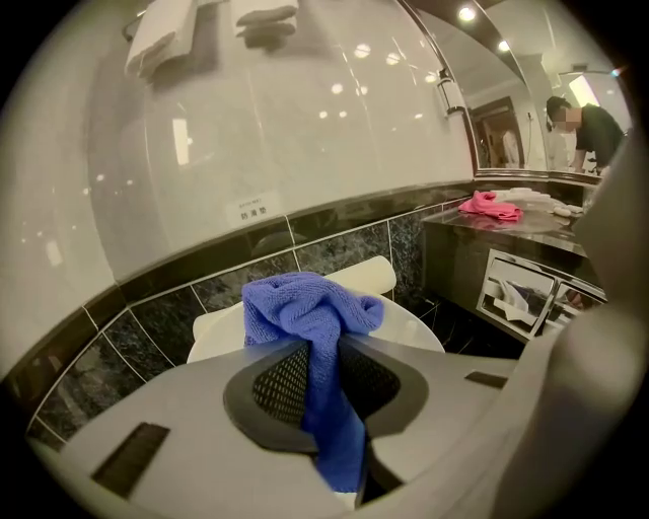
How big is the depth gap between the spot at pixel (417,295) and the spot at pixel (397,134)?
175 millimeters
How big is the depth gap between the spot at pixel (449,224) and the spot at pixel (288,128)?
73 millimeters
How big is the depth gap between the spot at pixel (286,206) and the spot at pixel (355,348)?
196 millimeters
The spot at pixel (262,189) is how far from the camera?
253 millimeters
